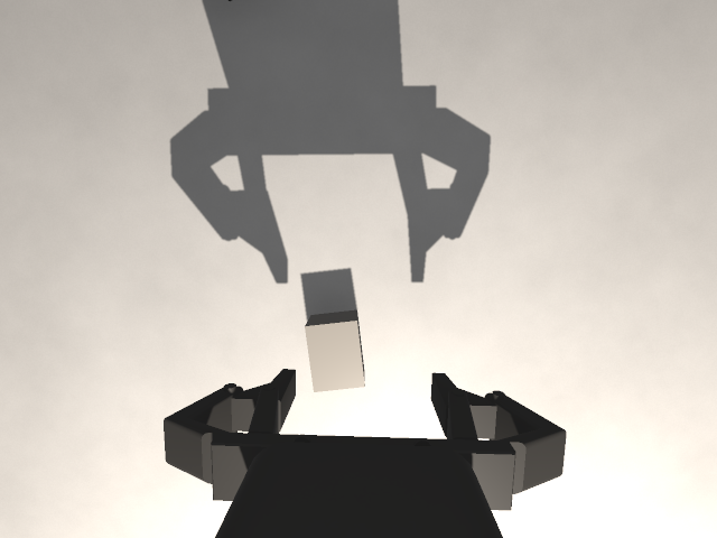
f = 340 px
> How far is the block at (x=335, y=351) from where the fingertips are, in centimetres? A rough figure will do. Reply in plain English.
My estimate: 3 cm.
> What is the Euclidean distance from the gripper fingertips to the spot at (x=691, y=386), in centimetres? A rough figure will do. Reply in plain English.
approx 20 cm
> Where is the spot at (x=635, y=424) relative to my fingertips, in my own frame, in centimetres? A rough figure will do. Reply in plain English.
Roughly 16 cm right, 5 cm down and 5 cm forward.
